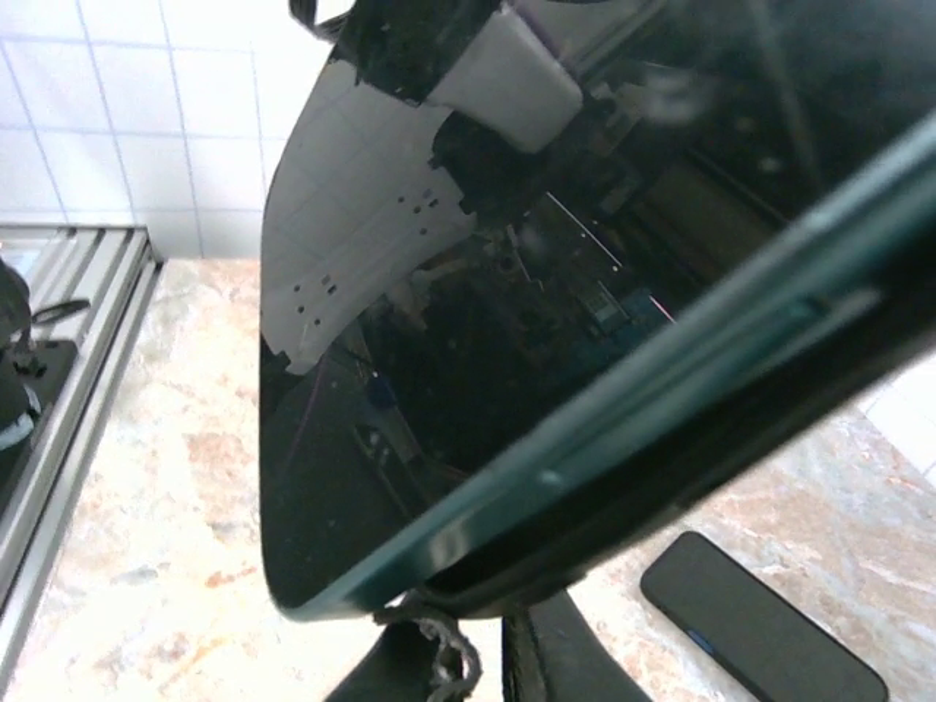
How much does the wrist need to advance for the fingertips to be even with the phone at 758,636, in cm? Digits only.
18.4

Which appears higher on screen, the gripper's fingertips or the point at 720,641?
the gripper's fingertips

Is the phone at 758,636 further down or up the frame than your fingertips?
down

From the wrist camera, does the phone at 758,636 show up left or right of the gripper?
right

